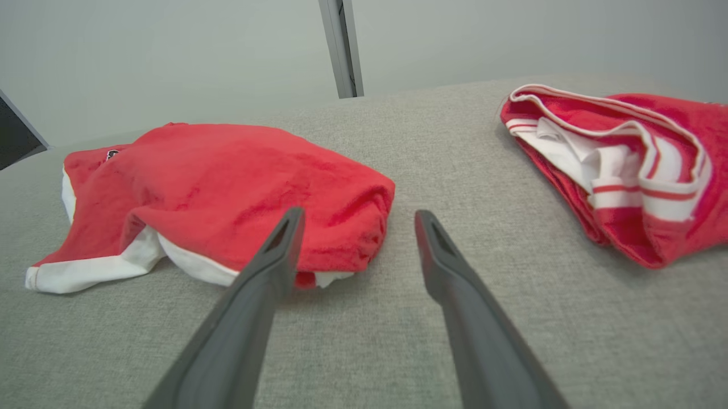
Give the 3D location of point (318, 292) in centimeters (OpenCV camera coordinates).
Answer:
(-2.5, 5.1, 15.4)

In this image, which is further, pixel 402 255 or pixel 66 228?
pixel 66 228

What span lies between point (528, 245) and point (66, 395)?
0.258m

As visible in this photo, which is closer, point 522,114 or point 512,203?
point 512,203

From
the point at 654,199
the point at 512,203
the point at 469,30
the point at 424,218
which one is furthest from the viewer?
the point at 469,30

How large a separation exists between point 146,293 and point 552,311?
23.0cm

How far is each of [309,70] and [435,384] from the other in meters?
0.673

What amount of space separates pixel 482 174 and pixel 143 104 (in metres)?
0.873

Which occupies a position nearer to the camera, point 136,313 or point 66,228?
point 136,313

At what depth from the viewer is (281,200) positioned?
154 millimetres

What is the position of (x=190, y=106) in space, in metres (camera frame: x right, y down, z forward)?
(-0.450, -0.248, 0.715)

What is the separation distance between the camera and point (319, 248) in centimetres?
12.9

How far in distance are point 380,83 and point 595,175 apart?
56.7 centimetres

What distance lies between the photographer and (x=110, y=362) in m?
0.141

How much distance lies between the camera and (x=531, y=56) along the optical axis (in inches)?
22.97

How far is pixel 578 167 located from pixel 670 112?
0.287 ft

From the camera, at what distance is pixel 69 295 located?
0.176 m

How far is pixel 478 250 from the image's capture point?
16.0cm

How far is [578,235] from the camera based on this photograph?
159mm

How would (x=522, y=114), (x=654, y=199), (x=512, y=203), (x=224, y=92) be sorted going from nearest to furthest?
1. (x=654, y=199)
2. (x=512, y=203)
3. (x=522, y=114)
4. (x=224, y=92)

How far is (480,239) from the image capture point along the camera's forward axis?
166 millimetres

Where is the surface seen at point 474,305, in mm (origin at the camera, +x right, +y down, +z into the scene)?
(28, 26, 70)

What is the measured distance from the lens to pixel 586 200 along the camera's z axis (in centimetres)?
16.2
